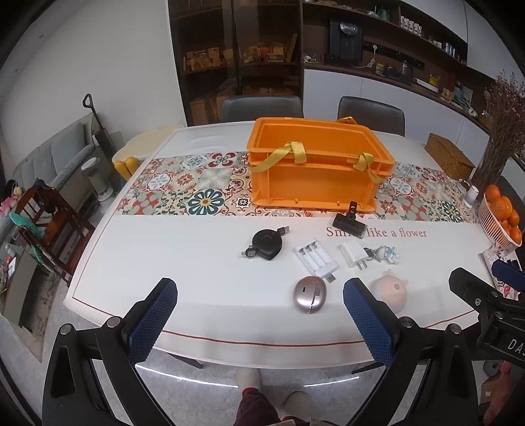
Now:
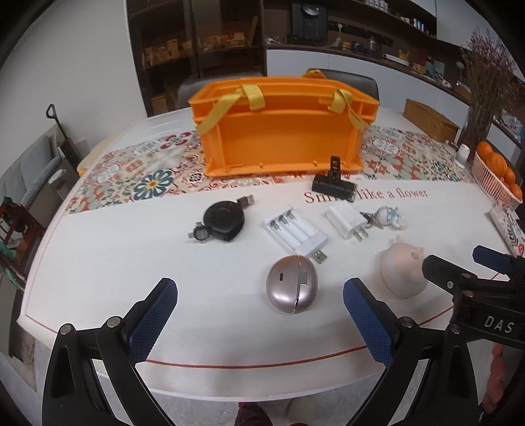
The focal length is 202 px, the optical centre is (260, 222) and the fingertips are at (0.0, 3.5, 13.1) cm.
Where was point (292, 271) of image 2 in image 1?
[311, 286]
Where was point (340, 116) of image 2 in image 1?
[362, 173]
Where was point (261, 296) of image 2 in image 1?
[289, 300]
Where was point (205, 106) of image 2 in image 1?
[261, 155]
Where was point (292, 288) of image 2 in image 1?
[310, 297]
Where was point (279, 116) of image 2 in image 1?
[316, 168]
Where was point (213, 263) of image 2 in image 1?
[257, 274]
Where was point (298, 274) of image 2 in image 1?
[315, 289]
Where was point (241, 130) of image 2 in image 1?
[285, 174]
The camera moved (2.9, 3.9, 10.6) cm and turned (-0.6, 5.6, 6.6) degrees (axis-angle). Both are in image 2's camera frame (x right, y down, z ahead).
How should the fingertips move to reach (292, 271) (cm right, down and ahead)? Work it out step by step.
Same point in image 1: (311, 286)
Lens distortion: small
With the camera's turn undone = (311, 286) rotated by (0.6, -5.6, -6.6) degrees = (297, 277)
Shift in y = 277 - 271 = 6 px, too small to triangulate
Estimated depth ≈ 19.4 cm
Right of the camera ≈ 3.2 cm
Down from the camera ≈ 4.8 cm
From the fingertips = (right, down, depth) - fingertips = (3.2, 4.8, 19.4) - (0.0, 3.5, 13.1) = (3.2, 1.3, 6.3) cm
Between the fingers? no
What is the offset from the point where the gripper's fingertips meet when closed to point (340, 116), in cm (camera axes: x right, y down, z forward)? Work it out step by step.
Same point in image 1: (362, 173)
Lens distortion: too large to triangulate
Estimated depth ≈ 26.0 cm
Right of the camera ≈ 12.3 cm
Down from the camera ≈ -16.2 cm
From the fingertips = (right, down, depth) - fingertips = (12.3, -16.2, 26.0) - (0.0, 3.5, 13.1) = (12.3, -19.7, 12.9) cm
Between the fingers? no
